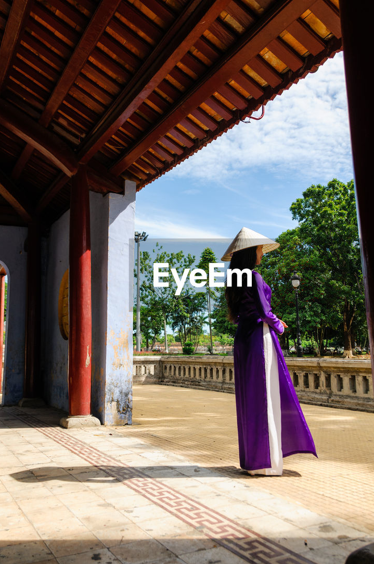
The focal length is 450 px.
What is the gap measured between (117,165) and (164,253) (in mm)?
22539

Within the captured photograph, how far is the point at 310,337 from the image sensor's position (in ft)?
92.6

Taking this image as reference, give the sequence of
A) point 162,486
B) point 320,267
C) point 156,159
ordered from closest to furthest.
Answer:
point 162,486 < point 156,159 < point 320,267

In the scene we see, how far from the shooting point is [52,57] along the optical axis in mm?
5625

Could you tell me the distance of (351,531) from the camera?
8.53 feet

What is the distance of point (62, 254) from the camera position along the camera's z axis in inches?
367

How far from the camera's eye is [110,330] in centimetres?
694

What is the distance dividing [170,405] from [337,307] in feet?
53.0

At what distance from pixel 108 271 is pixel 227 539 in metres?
5.03

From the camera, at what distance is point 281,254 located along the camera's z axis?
2501cm

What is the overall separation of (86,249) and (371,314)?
5472 millimetres

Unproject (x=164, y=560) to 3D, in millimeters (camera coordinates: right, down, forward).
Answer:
(-112, 1371, 2257)

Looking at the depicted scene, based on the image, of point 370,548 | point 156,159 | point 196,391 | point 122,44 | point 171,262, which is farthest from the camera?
point 171,262

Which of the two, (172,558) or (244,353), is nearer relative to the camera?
(172,558)

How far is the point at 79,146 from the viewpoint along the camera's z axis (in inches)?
281

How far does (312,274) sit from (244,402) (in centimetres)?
2029

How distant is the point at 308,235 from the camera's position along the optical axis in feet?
77.8

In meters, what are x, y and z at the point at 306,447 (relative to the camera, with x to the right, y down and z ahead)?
(0.99, 1.37, 3.76)

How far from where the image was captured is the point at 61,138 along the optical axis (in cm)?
721

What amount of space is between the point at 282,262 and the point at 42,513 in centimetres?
2237

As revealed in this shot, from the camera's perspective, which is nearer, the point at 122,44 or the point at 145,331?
the point at 122,44

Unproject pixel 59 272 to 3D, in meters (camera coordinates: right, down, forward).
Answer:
(-2.65, -0.20, 9.48)

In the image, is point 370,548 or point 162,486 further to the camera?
point 162,486
